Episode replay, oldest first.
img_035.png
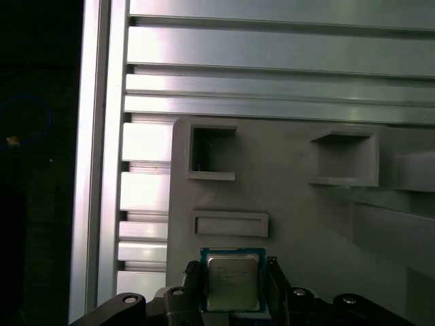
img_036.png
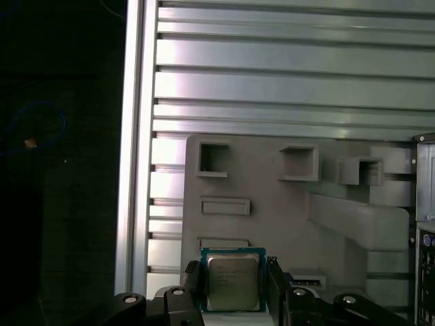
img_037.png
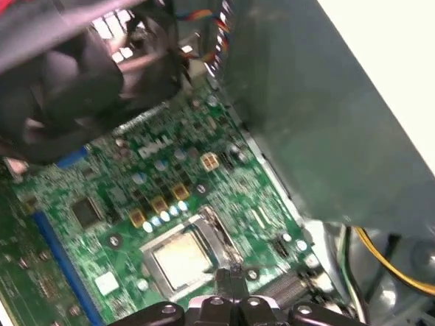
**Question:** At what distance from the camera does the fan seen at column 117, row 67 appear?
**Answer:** about 0.128 m

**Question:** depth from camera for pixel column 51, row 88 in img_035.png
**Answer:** about 1.070 m

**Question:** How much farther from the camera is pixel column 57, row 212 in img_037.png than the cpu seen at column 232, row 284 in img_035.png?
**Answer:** 0.072 m

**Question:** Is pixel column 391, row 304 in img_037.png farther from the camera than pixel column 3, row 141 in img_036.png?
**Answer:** no

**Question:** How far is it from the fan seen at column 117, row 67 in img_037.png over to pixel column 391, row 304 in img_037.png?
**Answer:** about 0.263 m

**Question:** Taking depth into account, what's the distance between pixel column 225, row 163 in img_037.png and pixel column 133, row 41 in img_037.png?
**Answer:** about 0.111 m

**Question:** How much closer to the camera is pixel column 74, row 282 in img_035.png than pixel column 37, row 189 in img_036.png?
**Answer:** 0.945 m

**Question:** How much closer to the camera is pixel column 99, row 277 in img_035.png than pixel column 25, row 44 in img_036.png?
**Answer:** 0.955 m

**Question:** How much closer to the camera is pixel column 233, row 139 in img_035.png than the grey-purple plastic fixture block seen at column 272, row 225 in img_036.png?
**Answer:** 0.100 m

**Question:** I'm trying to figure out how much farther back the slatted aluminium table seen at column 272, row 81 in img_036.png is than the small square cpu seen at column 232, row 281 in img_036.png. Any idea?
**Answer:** about 0.174 m

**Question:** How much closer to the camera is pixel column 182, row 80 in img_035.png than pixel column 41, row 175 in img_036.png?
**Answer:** 0.942 m

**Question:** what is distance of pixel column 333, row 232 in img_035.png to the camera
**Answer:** about 0.211 m

